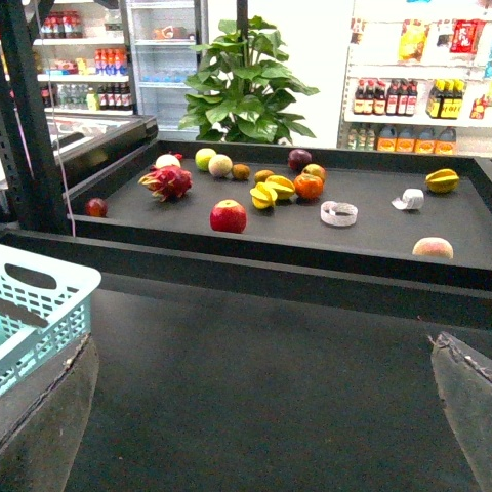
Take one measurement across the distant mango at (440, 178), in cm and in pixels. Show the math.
Physical span ≈ 7.8 cm
Edge pixels: (436, 170), (448, 193)
Span in the image = sqrt((448 - 436)^2 + (193 - 170)^2) = 26 px
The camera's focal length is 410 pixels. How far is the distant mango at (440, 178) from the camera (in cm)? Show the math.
Distance from the camera = focal length * physical span / span in the image = 410 * 7.8 / 26 = 123.0 cm
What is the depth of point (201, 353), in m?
0.683
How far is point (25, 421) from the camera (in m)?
0.070
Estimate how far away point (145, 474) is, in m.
0.508
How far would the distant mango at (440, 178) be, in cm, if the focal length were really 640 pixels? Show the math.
Distance from the camera = focal length * physical span / span in the image = 640 * 7.8 / 26 = 192.0 cm
